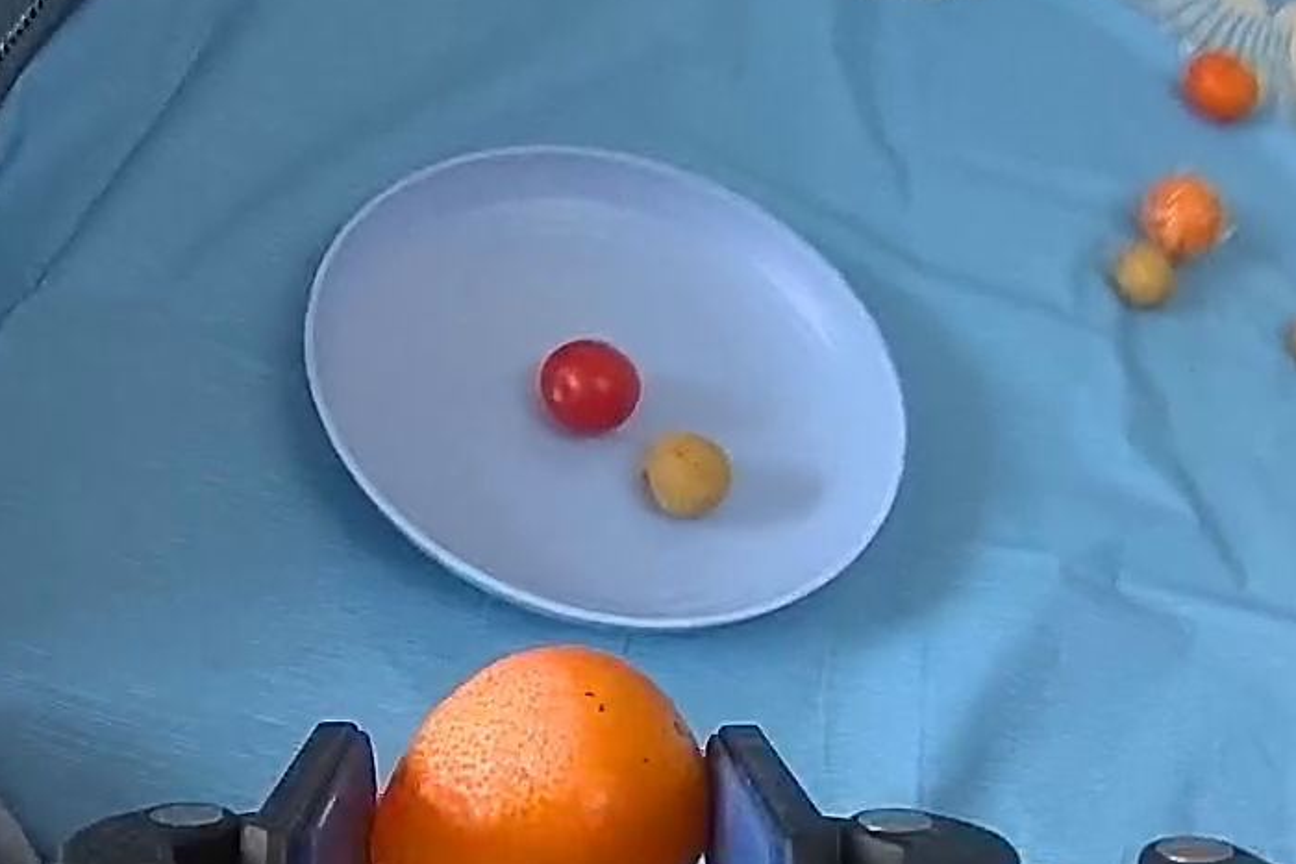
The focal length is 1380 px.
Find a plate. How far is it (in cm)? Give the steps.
Position in the image: (487, 261)
Edges: (306, 329), (903, 448)
Apparent size = √((903 − 306)² + (448 − 329)²) = 609 px
Actual size ≈ 19.9 cm
Depth = focal length × actual size / apparent size = 1380 × 19.9 / 609 = 45.1 cm
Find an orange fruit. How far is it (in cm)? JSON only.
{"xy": [548, 803], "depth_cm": 13.0}
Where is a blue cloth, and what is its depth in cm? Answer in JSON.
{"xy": [1176, 578], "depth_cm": 45.9}
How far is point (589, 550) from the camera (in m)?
0.420
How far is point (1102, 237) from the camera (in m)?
0.573
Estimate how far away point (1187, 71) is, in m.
0.653
